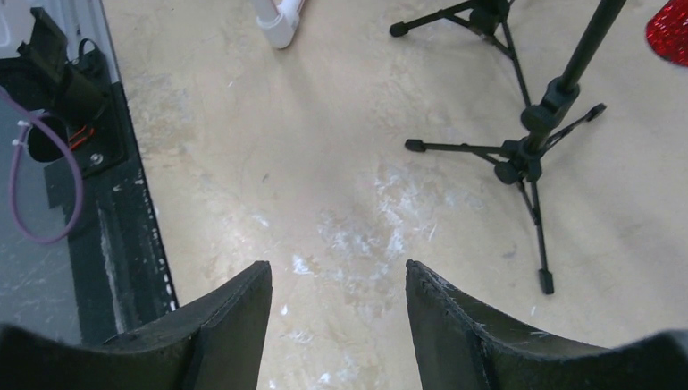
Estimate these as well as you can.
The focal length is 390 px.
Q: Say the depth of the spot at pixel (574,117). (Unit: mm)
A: 401 mm
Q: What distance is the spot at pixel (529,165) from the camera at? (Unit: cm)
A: 32.7 cm
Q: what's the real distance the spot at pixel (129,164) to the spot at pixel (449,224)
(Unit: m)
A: 0.399 m
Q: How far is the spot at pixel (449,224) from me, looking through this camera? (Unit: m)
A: 0.390 m
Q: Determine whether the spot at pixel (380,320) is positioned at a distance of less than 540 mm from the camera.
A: Yes
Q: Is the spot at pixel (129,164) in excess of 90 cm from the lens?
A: No
